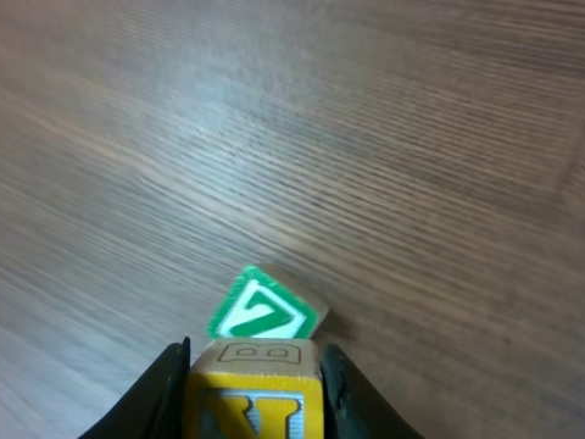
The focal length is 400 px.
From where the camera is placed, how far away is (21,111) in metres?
0.196

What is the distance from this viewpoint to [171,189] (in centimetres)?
17.5

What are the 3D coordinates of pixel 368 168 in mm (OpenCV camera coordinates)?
(30, -20, 161)

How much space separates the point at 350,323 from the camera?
0.155 metres

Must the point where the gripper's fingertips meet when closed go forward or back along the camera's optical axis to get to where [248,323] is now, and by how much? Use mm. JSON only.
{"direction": "forward", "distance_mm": 38}

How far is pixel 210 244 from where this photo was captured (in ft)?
0.554

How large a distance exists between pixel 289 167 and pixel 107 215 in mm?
89

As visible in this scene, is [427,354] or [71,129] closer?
[427,354]

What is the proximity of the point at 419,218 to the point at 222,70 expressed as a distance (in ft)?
0.351

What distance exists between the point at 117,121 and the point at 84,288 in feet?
0.267

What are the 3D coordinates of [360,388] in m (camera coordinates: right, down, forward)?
(0.012, 0.030, 0.072)

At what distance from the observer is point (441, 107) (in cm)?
15.8

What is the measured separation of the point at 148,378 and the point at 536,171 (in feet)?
0.481

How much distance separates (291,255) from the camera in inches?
6.38

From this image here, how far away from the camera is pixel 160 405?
6.6 cm

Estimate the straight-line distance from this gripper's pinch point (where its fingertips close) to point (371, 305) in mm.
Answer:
71

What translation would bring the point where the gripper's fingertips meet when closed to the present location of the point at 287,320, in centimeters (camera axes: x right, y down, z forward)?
(0.7, -0.1, 3.6)

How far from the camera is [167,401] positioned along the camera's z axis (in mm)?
69

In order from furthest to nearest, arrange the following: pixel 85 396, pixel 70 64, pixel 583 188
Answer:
pixel 70 64 > pixel 85 396 > pixel 583 188

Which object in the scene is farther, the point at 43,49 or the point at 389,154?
the point at 43,49

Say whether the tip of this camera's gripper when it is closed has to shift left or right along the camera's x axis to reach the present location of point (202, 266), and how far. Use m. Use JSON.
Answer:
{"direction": "left", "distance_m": 0.030}

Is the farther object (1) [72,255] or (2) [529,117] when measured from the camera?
(1) [72,255]

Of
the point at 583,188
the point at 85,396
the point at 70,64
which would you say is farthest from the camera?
the point at 70,64

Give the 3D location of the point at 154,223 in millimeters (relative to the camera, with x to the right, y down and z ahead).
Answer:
(-63, 2, 175)

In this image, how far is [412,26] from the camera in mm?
164

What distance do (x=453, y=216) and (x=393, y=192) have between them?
0.93 inches

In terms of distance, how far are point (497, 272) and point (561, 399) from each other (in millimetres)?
45
